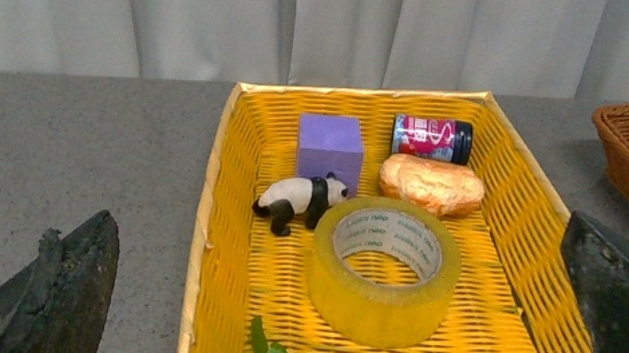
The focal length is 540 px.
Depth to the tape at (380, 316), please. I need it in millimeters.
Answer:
369 mm
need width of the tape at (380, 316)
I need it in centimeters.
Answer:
10 cm
